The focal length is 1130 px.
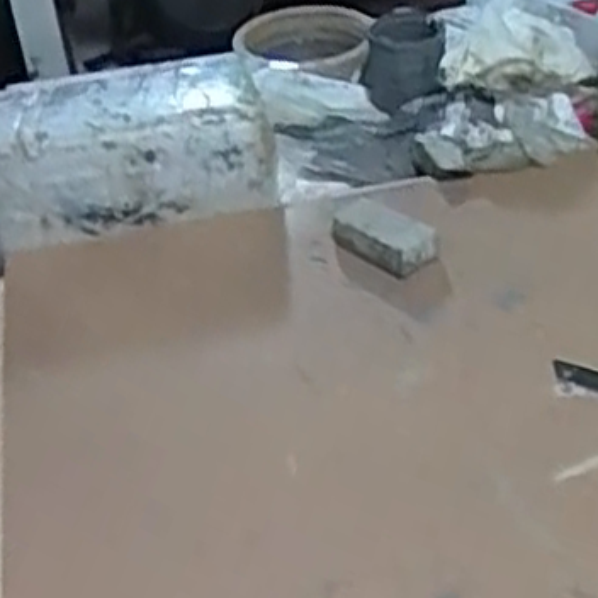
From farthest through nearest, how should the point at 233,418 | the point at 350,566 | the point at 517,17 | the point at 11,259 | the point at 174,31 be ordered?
the point at 174,31 > the point at 517,17 > the point at 11,259 > the point at 233,418 > the point at 350,566

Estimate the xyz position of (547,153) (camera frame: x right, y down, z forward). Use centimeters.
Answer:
(20.3, -11.8, 90.8)

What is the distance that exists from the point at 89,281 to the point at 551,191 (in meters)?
0.345

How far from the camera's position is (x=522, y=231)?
2.689ft

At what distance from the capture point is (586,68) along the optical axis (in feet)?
2.975

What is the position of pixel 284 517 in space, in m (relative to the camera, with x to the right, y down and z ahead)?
(-0.007, 0.116, 0.614)

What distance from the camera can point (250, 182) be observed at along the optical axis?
831mm

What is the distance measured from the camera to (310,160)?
954 millimetres

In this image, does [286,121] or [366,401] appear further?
[286,121]

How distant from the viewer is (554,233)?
815mm

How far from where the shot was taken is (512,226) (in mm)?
823

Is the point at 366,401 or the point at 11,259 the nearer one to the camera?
the point at 366,401

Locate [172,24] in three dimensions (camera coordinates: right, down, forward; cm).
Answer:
(-17.9, -38.9, 160.7)

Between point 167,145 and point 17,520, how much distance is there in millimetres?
289

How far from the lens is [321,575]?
584mm

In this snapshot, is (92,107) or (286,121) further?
(286,121)

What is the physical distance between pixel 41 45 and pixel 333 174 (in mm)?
701

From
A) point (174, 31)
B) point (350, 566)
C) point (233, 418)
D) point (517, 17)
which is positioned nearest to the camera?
point (350, 566)

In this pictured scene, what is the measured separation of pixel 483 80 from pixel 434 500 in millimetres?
407

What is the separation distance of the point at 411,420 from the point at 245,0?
0.957m

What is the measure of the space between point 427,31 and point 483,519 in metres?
0.498

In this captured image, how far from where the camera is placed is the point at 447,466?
63.3cm

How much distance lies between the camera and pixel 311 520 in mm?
611
